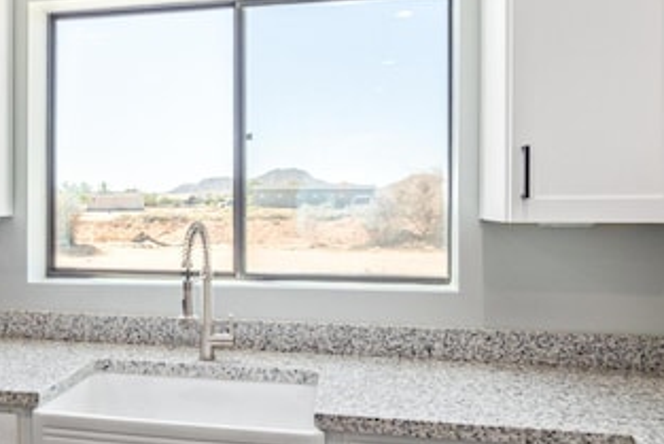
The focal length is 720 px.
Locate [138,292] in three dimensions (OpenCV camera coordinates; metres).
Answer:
(-0.65, 0.24, 2.38)

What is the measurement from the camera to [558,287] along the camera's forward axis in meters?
2.30

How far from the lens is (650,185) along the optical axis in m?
1.97

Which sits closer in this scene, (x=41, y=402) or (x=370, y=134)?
(x=41, y=402)

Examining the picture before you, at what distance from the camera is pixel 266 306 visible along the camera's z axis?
7.74ft

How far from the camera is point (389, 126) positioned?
2.44 meters

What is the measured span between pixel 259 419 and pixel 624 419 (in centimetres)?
92

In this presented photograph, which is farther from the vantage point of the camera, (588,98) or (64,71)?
(64,71)

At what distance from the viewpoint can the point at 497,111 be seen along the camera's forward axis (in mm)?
2077

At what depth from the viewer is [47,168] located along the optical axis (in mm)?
2499

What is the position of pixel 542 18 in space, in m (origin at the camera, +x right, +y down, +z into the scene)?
(0.52, -0.52, 1.96)

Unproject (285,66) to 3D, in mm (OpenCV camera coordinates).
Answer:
(-165, -529, 2457)

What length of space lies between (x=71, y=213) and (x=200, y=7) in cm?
88

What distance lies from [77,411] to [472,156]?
1.39 m

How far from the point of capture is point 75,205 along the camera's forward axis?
2.54 m

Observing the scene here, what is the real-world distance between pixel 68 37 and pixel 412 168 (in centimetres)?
132

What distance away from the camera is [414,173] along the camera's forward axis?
244cm

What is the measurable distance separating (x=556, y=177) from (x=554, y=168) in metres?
0.02

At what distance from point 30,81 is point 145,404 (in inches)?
46.5

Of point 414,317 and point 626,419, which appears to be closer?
point 626,419

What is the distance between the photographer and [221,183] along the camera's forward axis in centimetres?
250
